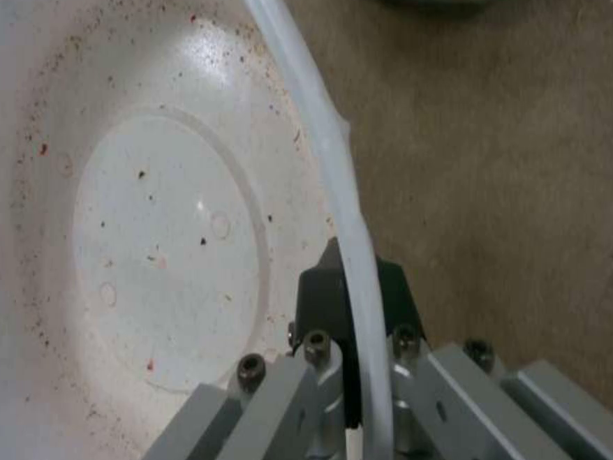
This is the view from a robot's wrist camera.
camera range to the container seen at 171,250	19 cm.
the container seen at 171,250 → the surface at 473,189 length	63 cm.
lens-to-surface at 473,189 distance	67 cm.
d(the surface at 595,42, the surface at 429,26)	27 cm.
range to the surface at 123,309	20 cm.
